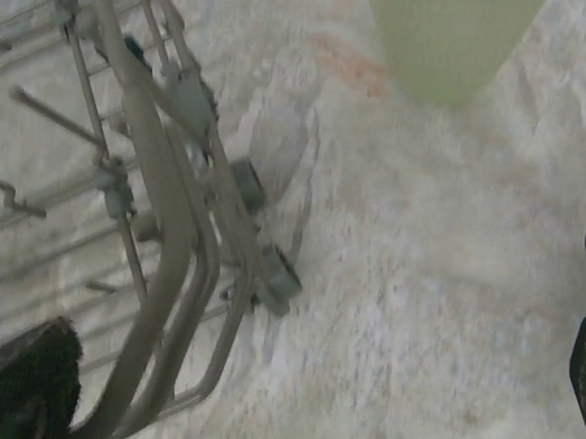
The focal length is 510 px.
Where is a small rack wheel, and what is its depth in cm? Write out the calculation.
Location: (244, 166)
Endpoints: (239, 160), (259, 209)
Span in the image = √((259 - 239)² + (209 - 160)²) = 53 px
Physical span ≈ 2.5 cm
Distance from the camera = focal length × physical span / span in the image = 510 × 2.5 / 53 = 24.1 cm
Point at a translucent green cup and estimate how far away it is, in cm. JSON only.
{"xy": [466, 0], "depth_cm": 17.0}
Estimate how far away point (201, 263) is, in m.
0.119
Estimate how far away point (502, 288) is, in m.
0.236
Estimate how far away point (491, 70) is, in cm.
23.5
